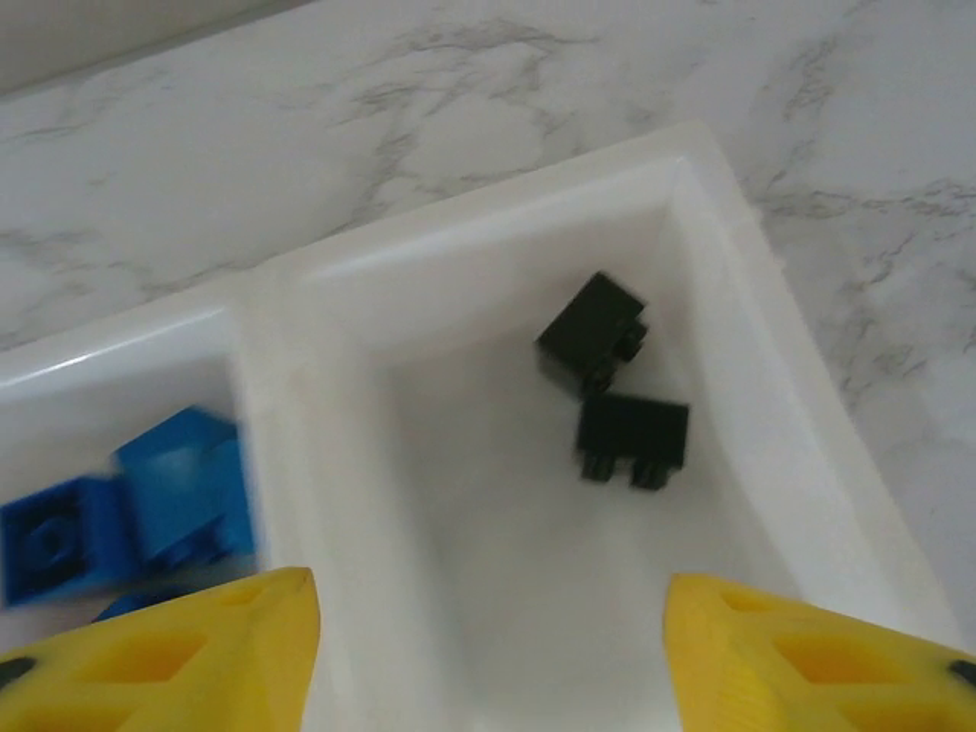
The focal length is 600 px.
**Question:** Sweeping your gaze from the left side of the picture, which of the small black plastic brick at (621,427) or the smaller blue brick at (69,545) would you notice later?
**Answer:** the small black plastic brick

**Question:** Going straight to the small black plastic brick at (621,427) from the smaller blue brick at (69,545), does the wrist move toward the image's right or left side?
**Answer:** right

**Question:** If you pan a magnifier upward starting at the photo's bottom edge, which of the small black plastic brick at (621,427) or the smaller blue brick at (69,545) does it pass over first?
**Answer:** the smaller blue brick

